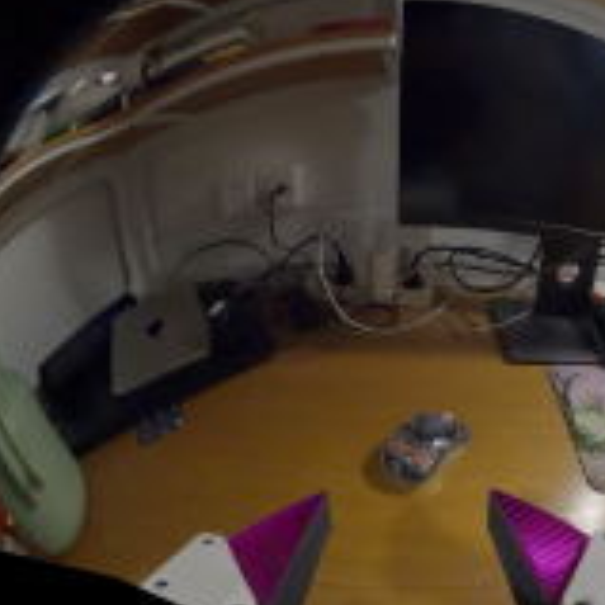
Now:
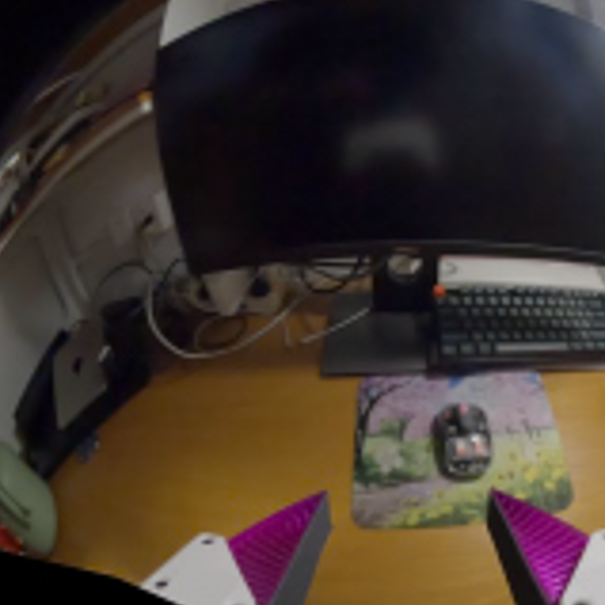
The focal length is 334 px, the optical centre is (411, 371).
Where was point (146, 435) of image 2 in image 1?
[278, 412]
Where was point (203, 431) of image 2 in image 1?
[378, 408]
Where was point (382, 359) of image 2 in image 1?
[560, 350]
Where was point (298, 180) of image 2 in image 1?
[543, 161]
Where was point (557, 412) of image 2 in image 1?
out of view
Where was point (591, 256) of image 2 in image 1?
out of view
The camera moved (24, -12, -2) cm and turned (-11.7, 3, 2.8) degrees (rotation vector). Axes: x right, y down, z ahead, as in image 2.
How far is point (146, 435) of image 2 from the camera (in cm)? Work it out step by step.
Same point in image 1: (278, 412)
Lens distortion: too large to triangulate
Depth by eye ≈ 38.9 cm
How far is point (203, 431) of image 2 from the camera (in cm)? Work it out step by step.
Same point in image 1: (378, 408)
Lens distortion: too large to triangulate
Depth by eye ≈ 40.4 cm
